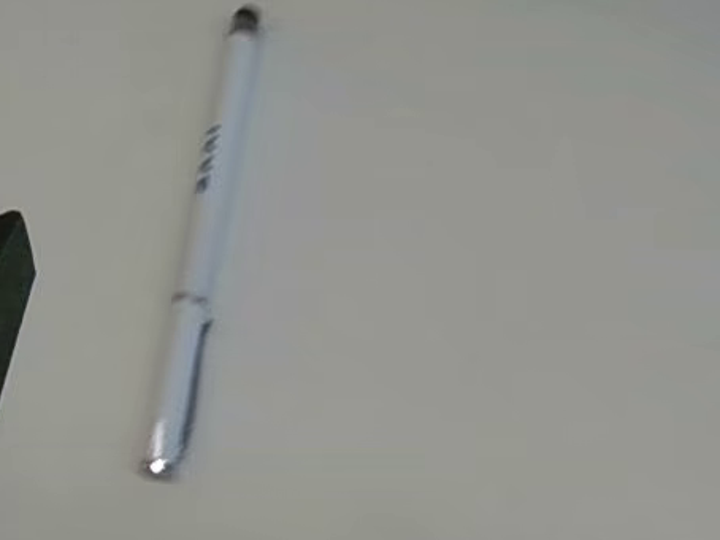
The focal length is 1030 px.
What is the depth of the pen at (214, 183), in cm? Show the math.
Actual size ≈ 16.8 cm
Opposite edges: (161, 478), (246, 7)
Size in pixels = √((246 − 161)² + (478 − 7)²) = 479 px
Distance from the camera = focal length × actual size ÷ size in pixels = 1030 × 16.8 ÷ 479 = 36.1 cm
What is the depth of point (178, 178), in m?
0.349
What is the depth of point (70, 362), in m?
0.328
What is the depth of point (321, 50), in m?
0.368
